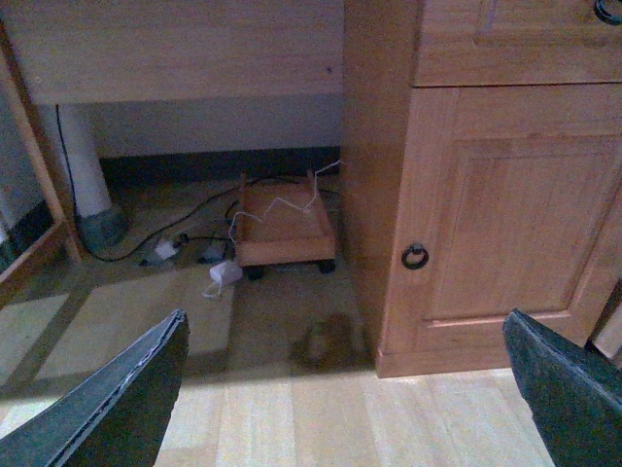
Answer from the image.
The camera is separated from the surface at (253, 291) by 97 cm.
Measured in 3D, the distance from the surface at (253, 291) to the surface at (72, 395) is 91 cm.
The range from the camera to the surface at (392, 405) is 69 cm.
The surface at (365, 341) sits 82 cm from the camera.
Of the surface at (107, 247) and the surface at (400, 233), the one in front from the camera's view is the surface at (400, 233).
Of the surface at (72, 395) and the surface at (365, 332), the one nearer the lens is the surface at (72, 395).
